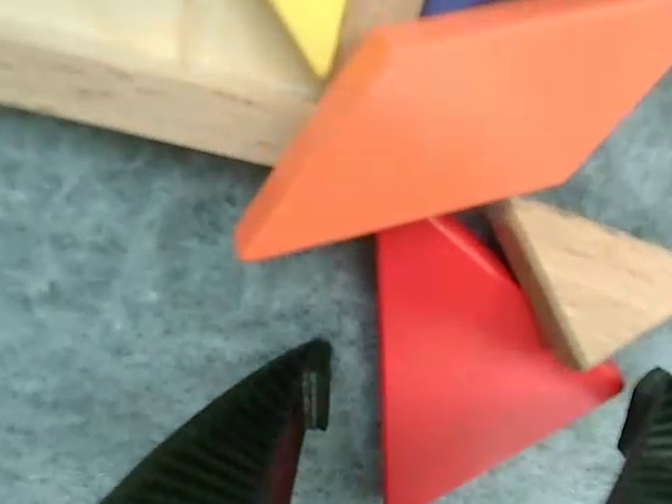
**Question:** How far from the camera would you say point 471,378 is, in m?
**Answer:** 0.105

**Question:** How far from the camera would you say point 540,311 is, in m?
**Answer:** 0.092

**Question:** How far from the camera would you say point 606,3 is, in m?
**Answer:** 0.066

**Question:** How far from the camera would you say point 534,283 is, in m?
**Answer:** 0.089

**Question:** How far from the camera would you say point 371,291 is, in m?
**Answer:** 0.105

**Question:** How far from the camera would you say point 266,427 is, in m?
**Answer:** 0.095

